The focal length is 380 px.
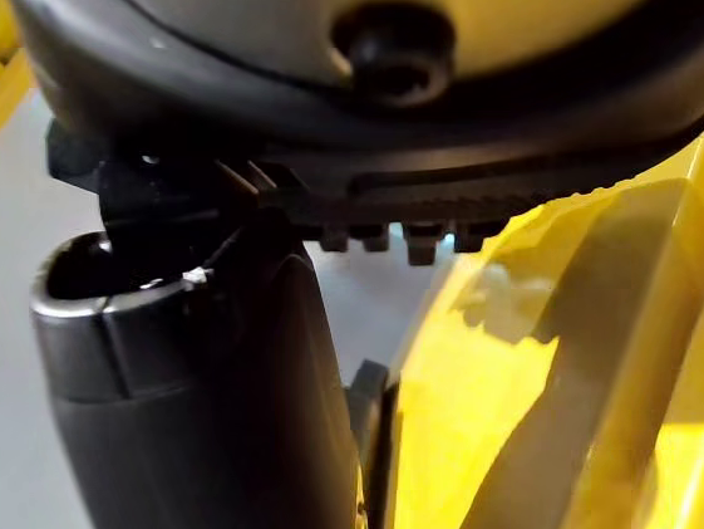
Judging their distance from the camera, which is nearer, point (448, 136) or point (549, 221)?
point (448, 136)

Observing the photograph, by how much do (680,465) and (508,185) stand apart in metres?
0.065

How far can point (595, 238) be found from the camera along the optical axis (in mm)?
111

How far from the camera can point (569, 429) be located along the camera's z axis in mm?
88

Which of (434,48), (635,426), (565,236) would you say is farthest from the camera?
(565,236)

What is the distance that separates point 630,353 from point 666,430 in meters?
0.017

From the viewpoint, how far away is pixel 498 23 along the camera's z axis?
0.141 ft

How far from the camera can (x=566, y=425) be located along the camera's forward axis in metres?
0.089

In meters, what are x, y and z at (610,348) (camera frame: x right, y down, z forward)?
(0.062, 0.020, 0.090)

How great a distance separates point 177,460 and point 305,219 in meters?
0.041

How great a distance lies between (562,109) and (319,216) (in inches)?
1.50

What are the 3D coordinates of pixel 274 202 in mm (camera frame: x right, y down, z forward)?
(-12, -10, 61)

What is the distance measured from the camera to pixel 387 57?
0.148ft

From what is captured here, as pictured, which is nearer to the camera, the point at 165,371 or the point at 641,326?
the point at 165,371

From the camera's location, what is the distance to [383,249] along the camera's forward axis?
0.253 ft

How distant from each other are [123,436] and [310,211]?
43 millimetres

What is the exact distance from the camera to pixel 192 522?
0.056 metres

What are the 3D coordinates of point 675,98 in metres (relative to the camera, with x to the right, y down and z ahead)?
(0.043, -0.022, 0.049)

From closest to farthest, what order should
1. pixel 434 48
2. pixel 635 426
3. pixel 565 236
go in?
pixel 434 48
pixel 635 426
pixel 565 236

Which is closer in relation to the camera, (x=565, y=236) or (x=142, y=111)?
(x=142, y=111)

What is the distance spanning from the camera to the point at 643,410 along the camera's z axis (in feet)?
0.263

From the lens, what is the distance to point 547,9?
4.2cm

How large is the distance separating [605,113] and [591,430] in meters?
0.068
